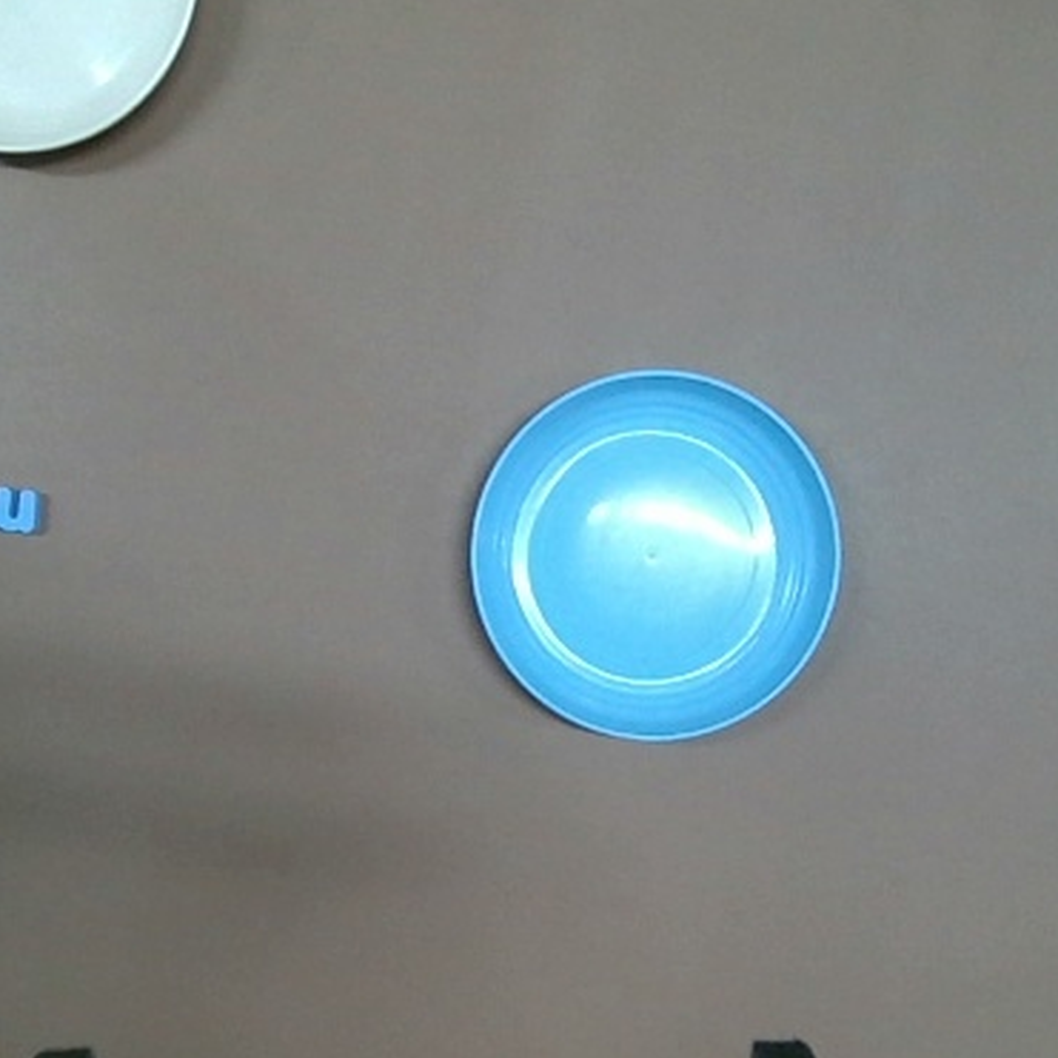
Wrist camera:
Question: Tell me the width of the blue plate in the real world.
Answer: 197 millimetres

